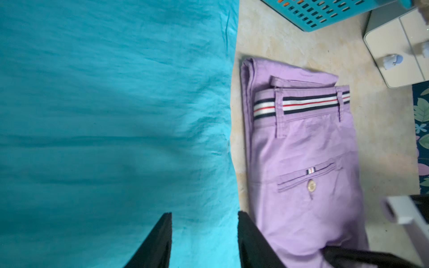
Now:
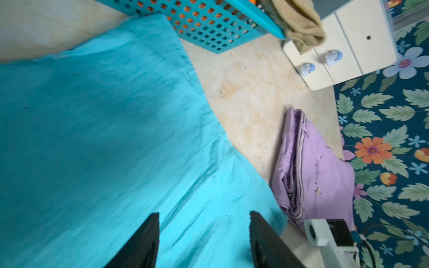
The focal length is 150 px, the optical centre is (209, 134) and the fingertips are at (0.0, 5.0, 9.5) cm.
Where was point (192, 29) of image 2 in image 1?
[300, 1]
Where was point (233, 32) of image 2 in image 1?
[344, 3]
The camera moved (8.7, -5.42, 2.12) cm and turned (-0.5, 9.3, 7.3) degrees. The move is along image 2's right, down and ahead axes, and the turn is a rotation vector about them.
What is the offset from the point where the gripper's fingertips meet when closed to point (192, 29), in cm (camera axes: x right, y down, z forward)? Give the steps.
In image 1: (300, 1)
Lens distortion: small
Without the rotation = (300, 1) rotated by (0.5, -9.3, -7.3) degrees = (254, 0)
Disparity in x = 254 − 192 = 62 px
Pixels from centre = 254 − 209 = 45 px
Depth = (focal length × move right − pixels from centre × move ahead) / disparity = (150 × 8.7 − 45 × 2.12) / 62 = (1305 − 95.4) / 62 = 1209.6 / 62 = 19.5 cm
Right of the camera ≈ -2.1 cm
Down from the camera ≈ -12.8 cm
Offset = (right, down, depth) − fingertips = (-2.1, -12.8, 19.5) − (0.0, 5.0, 9.5) = (-2.1, -17.8, 10.0) cm
Between the fingers? no
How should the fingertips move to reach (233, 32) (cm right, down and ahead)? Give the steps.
In image 1: (344, 3)
Lens distortion: small
Without the rotation = (344, 3) rotated by (0.5, -9.3, -7.3) degrees = (291, 2)
Disparity in x = 291 − 233 = 58 px
Pixels from centre = 291 − 209 = 82 px
Depth = (focal length × move right − pixels from centre × move ahead) / disparity = (150 × 8.7 − 82 × 2.12) / 58 = (1305 − 173.84) / 58 = 1131.16 / 58 = 19.5 cm
Right of the camera ≈ 3.1 cm
Down from the camera ≈ -12.5 cm
Offset = (right, down, depth) − fingertips = (3.1, -12.5, 19.5) − (0.0, 5.0, 9.5) = (3.1, -17.5, 10.0) cm
Between the fingers? no
